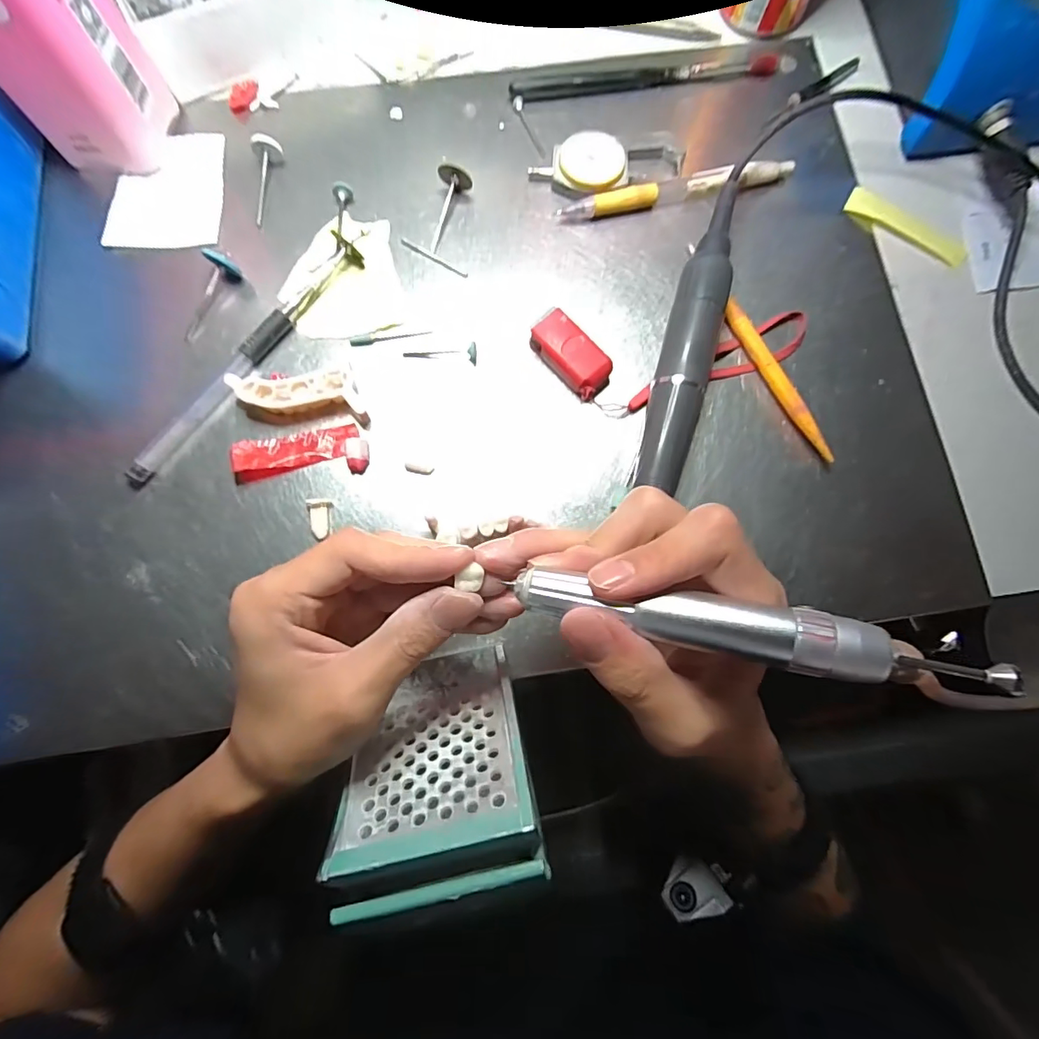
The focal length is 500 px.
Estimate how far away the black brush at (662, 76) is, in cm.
30.8
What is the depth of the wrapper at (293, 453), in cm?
25.4
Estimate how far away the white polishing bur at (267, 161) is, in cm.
28.4
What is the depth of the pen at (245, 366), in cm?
26.1
